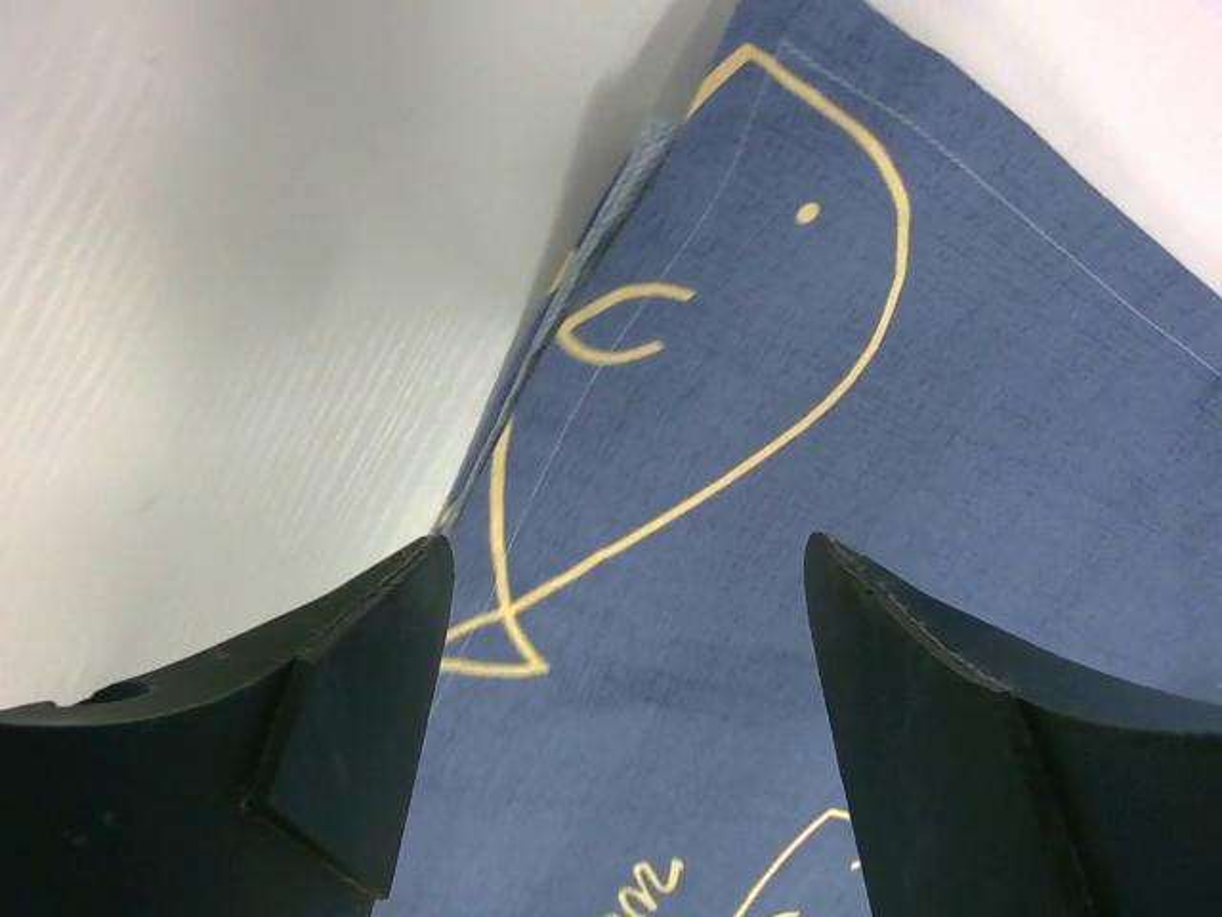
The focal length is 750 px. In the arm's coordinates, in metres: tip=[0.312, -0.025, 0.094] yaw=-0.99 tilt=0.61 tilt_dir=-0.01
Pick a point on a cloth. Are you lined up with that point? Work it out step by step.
Cloth: at (862, 383)
Spot straight below the gripper: (528, 432)
Error right in the image: about 0.116 m
Error up in the image: about 0.003 m
Image right, in the arm's axes = (cos(yaw), sin(yaw)) = (cos(-0.99), sin(-0.99)) = (0.549, -0.836)
Image up, in the arm's axes = (-sin(yaw), cos(yaw)) = (0.836, 0.549)
Move = error right * image right + error up * image up = 0.116 * (0.549, -0.836) + 0.003 * (0.836, 0.549) = (0.066, -0.095) m
Goal = tip + move = (0.312, -0.025) + (0.066, -0.095) = (0.378, -0.120) m
Distance to move = sqrt(0.066^2 + (-0.095)^2) = 0.116 m
Lined up (within 0.02 m)? 0.116 >= 0.02, so no
